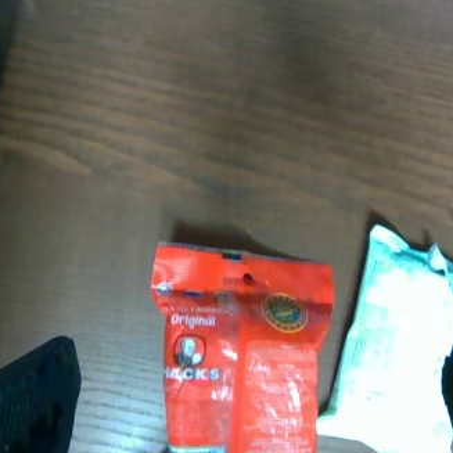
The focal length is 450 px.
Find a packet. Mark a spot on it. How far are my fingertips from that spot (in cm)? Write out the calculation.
Where the fingertips would meet: pixel (253, 363), depth ~ 9.5 cm
Packet: pixel (244, 302), depth ~ 26.2 cm
Forward = object depth - fingertip depth = 26.2 - 9.5 = 16.7 cm
Right of the fingertips ~ -0.7 cm
Down from the fingertips ~ 2.3 cm
Distance = sqrt(forward**2 + right**2 + down**2) = sqrt(16.7**2 + (-0.7)**2 + 2.3**2) = 16.9 cm
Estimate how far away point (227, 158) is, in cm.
30.2
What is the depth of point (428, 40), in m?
0.328
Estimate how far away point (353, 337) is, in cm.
27.9
